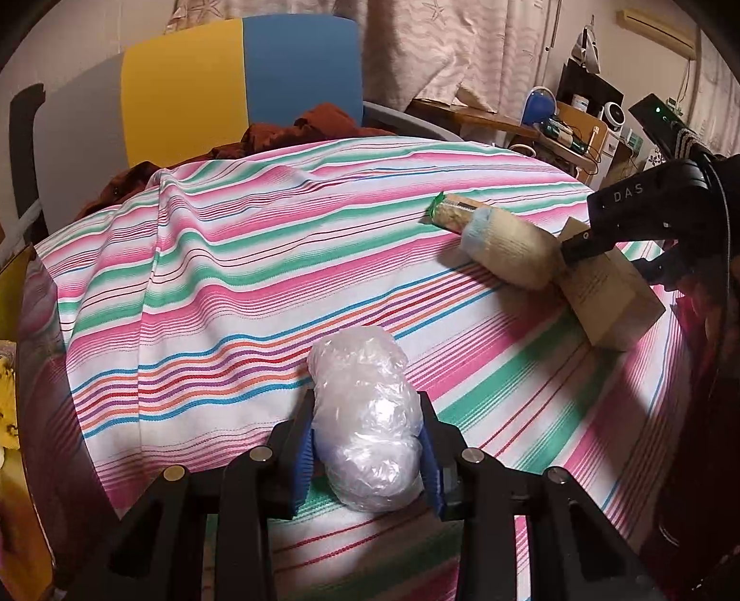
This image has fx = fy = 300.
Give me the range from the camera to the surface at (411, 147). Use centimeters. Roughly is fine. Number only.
40

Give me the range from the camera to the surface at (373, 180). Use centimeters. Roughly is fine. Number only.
30

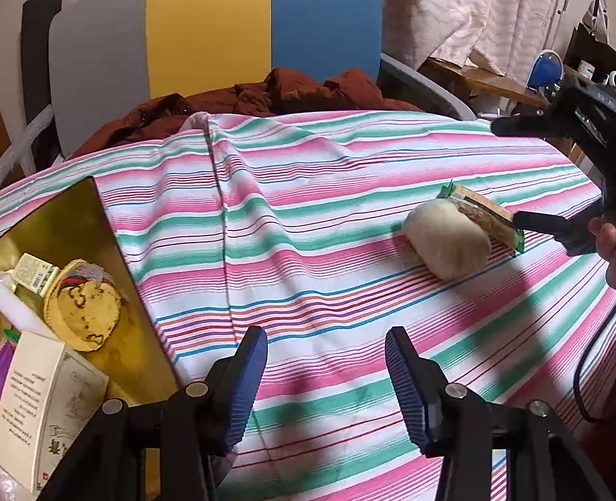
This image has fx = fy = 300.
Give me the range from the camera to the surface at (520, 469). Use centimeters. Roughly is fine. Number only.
4

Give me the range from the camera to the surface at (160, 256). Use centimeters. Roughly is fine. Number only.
23

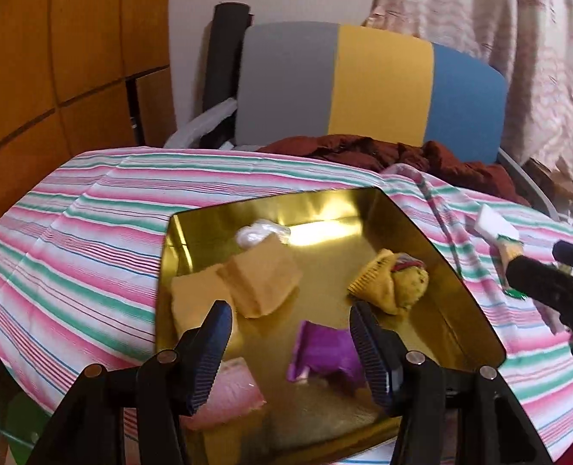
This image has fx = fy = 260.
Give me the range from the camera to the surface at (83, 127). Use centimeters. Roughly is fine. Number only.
70

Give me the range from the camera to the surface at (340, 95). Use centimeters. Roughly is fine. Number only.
87

